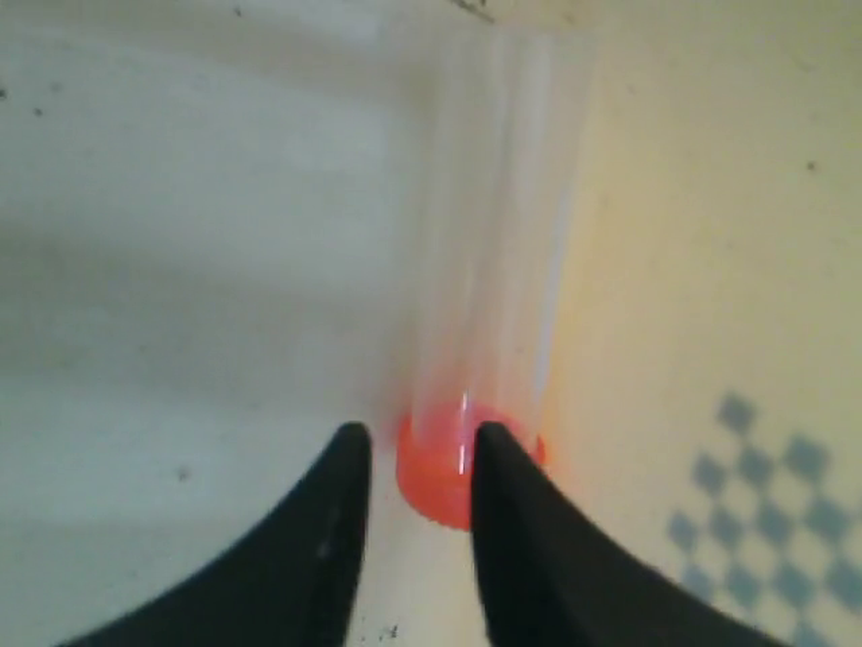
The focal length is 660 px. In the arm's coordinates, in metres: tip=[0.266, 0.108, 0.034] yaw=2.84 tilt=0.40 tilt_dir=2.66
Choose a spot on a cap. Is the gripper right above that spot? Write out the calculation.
Cap: pixel (434, 483)
Spot straight below the gripper: (363, 372)
Error right in the picture ≈ 0.011 m
Error up in the picture ≈ -0.021 m
Picture right, in the arm's axes = (cos(yaw), sin(yaw)) = (cos(2.84), sin(2.84)) = (-0.955, 0.297)
Picture up, in the arm's axes = (-sin(yaw), cos(yaw)) = (-0.297, -0.955)
Move = error right · picture right + error up · picture up = 0.011 · (-0.955, 0.297) + (-0.021) · (-0.297, -0.955) = (-0.004, 0.023) m
Goal = tip + move = (0.266, 0.108) + (-0.004, 0.023) = (0.262, 0.131) m
Distance to move = √((-0.004)² + 0.023²) = 0.023 m
Lined up (within 0.02 m)? 0.023 ≥ 0.02, so no
